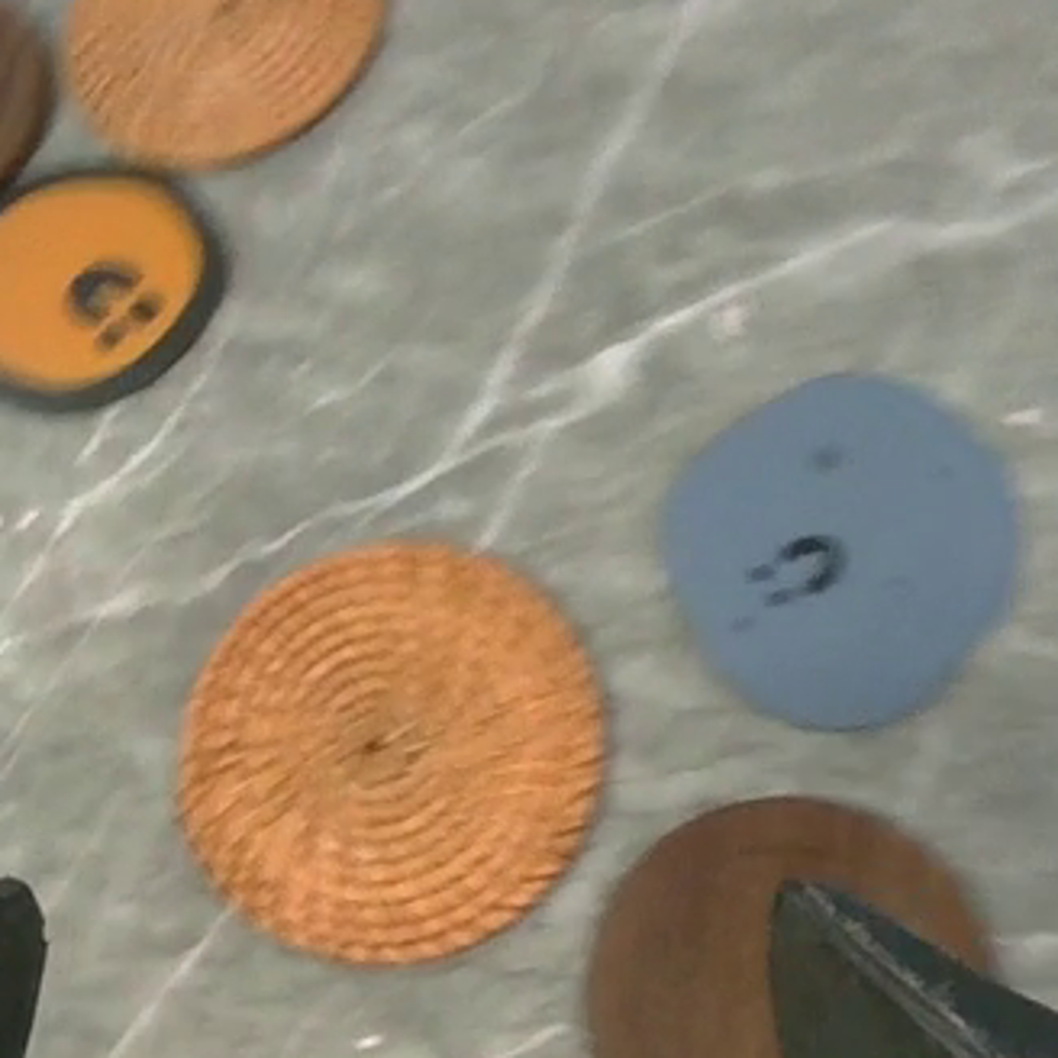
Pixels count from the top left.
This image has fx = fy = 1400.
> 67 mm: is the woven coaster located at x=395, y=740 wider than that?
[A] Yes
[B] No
[A]
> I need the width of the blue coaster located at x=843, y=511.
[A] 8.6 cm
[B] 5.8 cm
[A]
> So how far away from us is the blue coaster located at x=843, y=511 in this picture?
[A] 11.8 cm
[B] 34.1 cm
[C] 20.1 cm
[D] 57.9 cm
[B]
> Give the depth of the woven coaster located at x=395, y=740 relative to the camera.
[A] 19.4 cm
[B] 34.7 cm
[B]
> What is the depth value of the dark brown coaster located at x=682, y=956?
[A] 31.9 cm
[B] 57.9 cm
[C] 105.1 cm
[A]
